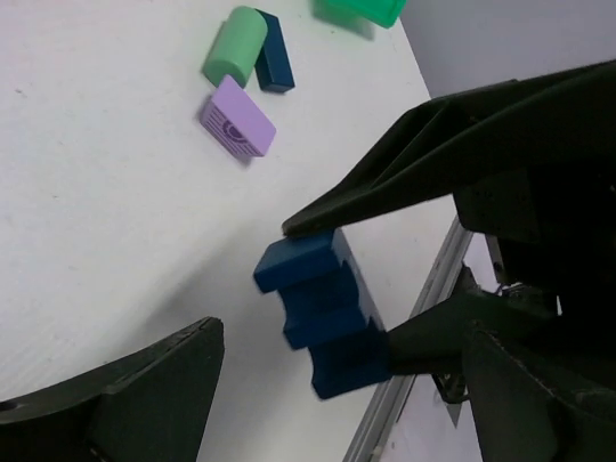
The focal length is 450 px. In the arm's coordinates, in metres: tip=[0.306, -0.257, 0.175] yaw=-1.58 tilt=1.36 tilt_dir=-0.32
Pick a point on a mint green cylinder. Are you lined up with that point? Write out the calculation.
Mint green cylinder: pixel (234, 43)
Where the gripper would land if lowered vertically: (300, 334)
Offset right in the image ~ 0.036 m (measured parallel to the ground, though from here the point appears left of the landing spot)
Offset up in the image ~ 0.225 m
Image right, in the arm's axes = (cos(yaw), sin(yaw)) = (cos(-1.58), sin(-1.58)) = (-0.009, -1.000)
Image up, in the arm's axes = (-sin(yaw), cos(yaw)) = (1.000, -0.009)
Move = offset right * image right + offset up * image up = 0.036 * (-0.009, -1.000) + 0.225 * (1.000, -0.009) = (0.225, -0.038) m
New position = tip + move = (0.306, -0.257) + (0.225, -0.038) = (0.531, -0.295) m
Length of the move = sqrt(0.225**2 + (-0.038)**2) = 0.228 m
Lined up (within 0.02 m)? 0.228 >= 0.02, so no
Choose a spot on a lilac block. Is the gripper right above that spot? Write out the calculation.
Lilac block: pixel (237, 123)
Where the gripper would land if lowered vertically: (300, 334)
Offset right in the image ~ 0.047 m (measured parallel to the ground, though from here the point appears left of the landing spot)
Offset up in the image ~ 0.165 m
Image right, in the arm's axes = (cos(yaw), sin(yaw)) = (cos(-1.58), sin(-1.58)) = (-0.009, -1.000)
Image up, in the arm's axes = (-sin(yaw), cos(yaw)) = (1.000, -0.009)
Move = offset right * image right + offset up * image up = 0.047 * (-0.009, -1.000) + 0.165 * (1.000, -0.009) = (0.165, -0.048) m
New position = tip + move = (0.306, -0.257) + (0.165, -0.048) = (0.471, -0.305) m
Length of the move = sqrt(0.165**2 + (-0.048)**2) = 0.172 m
Lined up (within 0.02 m)? 0.172 >= 0.02, so no
